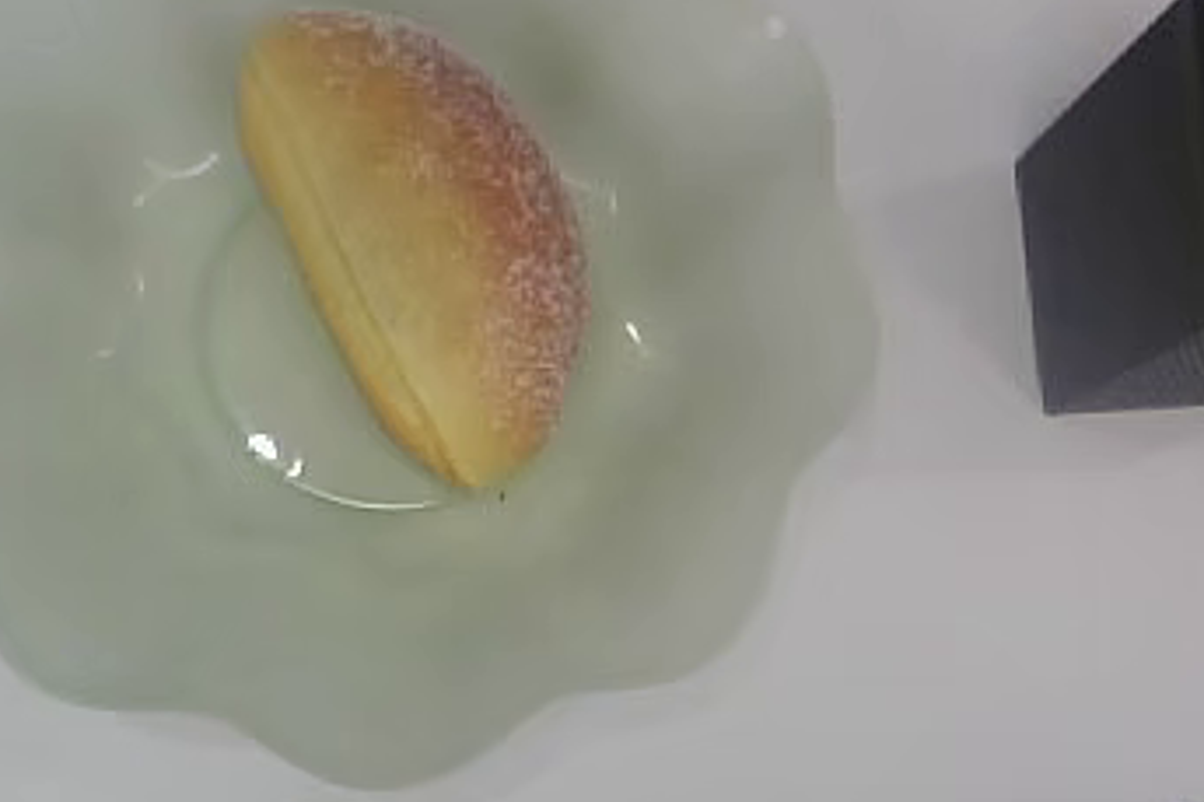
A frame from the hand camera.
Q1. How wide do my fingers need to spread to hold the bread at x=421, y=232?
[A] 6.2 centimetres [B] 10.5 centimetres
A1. [A] 6.2 centimetres

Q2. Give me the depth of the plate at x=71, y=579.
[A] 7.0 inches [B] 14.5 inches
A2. [B] 14.5 inches

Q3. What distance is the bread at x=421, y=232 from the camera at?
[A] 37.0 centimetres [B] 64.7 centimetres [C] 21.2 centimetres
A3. [A] 37.0 centimetres

